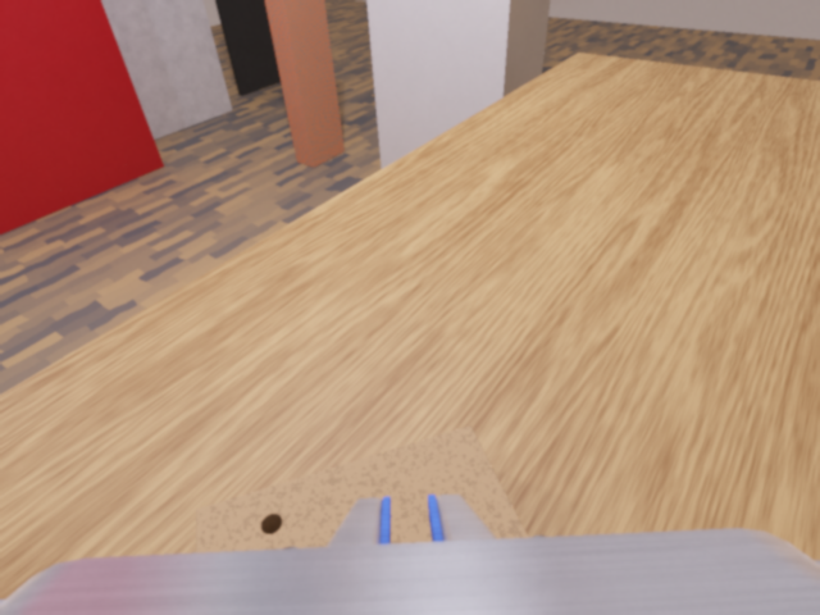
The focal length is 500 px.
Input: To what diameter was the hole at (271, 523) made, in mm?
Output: 12 mm
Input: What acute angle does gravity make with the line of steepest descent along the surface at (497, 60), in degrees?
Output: 0°
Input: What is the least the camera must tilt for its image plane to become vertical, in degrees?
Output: 40°
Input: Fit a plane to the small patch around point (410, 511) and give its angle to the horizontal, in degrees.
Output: 0°
